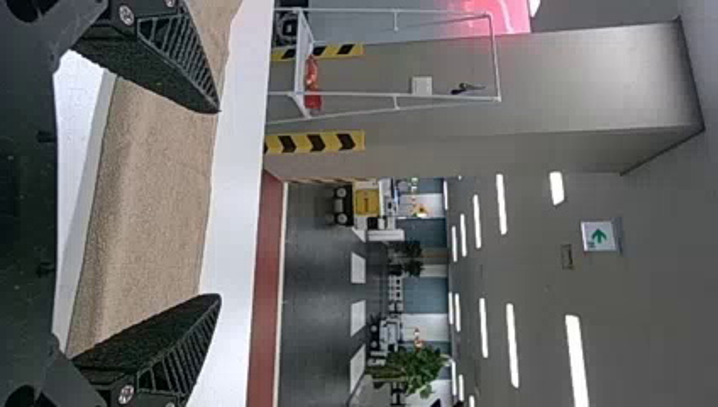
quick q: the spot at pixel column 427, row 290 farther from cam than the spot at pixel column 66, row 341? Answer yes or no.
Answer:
yes
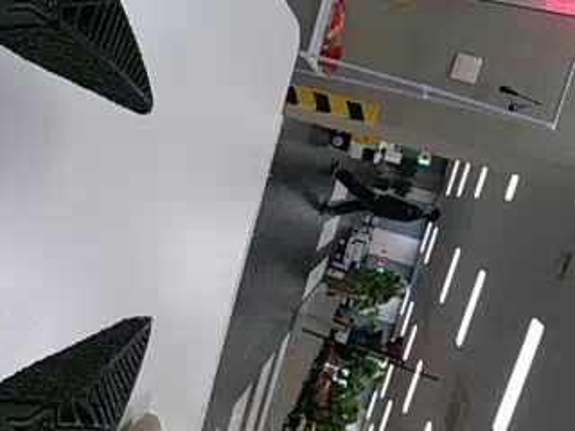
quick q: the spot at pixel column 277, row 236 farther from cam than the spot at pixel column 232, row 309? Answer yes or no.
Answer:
yes
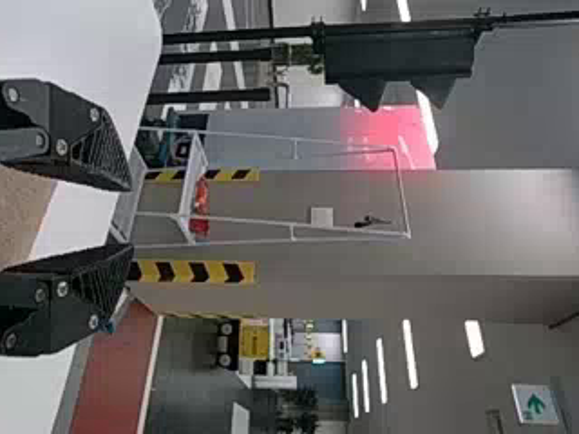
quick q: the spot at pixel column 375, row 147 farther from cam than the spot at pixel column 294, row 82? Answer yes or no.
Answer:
no
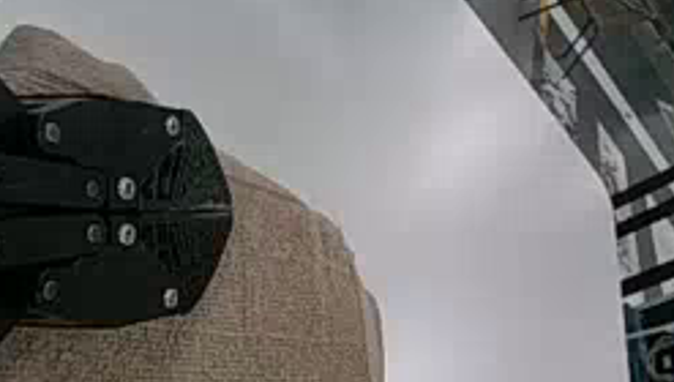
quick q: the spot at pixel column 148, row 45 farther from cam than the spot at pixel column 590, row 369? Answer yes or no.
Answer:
no
